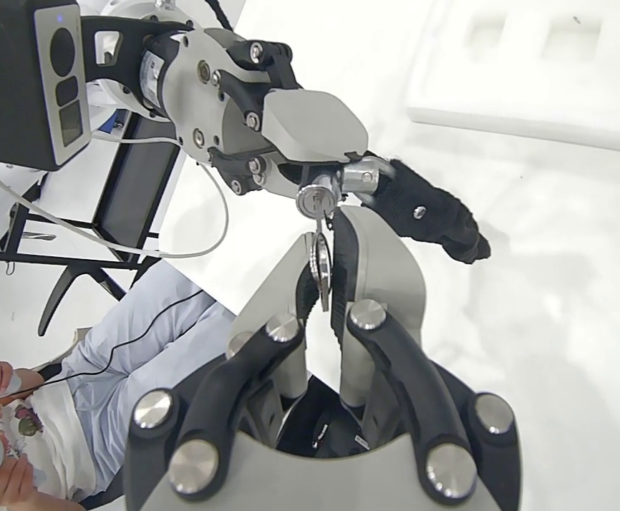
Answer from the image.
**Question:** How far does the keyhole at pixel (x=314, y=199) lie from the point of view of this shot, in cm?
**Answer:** 15.4 centimeters

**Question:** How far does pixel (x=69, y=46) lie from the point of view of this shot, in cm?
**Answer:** 14.0 centimeters

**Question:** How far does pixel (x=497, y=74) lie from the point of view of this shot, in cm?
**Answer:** 35.7 centimeters

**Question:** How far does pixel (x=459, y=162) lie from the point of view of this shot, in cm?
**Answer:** 40.4 centimeters

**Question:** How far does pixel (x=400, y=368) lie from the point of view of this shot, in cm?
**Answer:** 7.6 centimeters

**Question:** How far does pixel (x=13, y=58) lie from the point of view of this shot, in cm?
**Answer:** 12.1 centimeters

